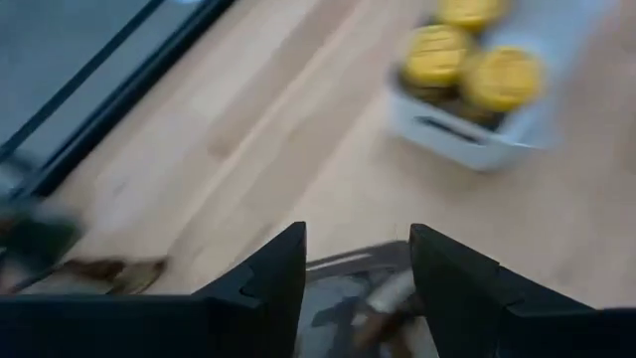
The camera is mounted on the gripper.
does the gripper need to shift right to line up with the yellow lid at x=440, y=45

yes

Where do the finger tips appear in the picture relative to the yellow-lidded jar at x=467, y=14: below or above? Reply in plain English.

In the picture, the finger tips are below the yellow-lidded jar at x=467, y=14.

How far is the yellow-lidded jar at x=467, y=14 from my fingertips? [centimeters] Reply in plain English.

Measured at the fingertips, my distance to the yellow-lidded jar at x=467, y=14 is 23.1 centimeters.

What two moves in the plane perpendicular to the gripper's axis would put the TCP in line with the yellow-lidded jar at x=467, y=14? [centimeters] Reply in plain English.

To center the yellow-lidded jar at x=467, y=14 on the tool axis, the gripper moves 10.4 centimeters right and 9.4 centimeters up.

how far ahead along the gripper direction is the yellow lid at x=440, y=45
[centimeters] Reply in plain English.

For the fingertips to be even with the yellow lid at x=440, y=45, the arm must advance 16.7 centimeters.

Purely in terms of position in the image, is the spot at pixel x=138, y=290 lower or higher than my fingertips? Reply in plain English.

In the image, the spot at pixel x=138, y=290 appears lower than the fingertips.

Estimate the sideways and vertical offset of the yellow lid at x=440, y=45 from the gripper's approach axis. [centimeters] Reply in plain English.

In the tool frame, pointing the fingers straight at the yellow lid at x=440, y=45 calls for a shift of 8.0 centimeters right and 7.0 centimeters up.

